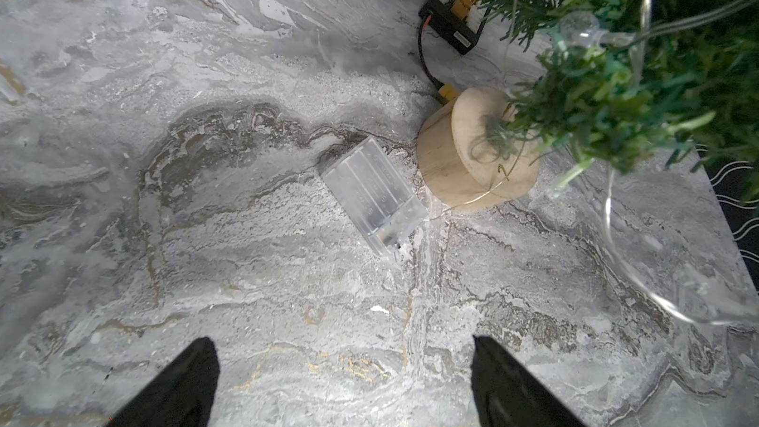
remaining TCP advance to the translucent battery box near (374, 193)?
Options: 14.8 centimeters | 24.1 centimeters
14.8 centimeters
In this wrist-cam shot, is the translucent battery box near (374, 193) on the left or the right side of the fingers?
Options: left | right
right
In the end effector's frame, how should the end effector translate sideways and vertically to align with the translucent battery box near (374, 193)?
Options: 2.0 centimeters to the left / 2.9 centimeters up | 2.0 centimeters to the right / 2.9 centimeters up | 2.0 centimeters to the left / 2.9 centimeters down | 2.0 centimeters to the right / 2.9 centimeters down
2.0 centimeters to the right / 2.9 centimeters down
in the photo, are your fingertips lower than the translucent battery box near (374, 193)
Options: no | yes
yes
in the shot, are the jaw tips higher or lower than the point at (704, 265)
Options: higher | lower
lower
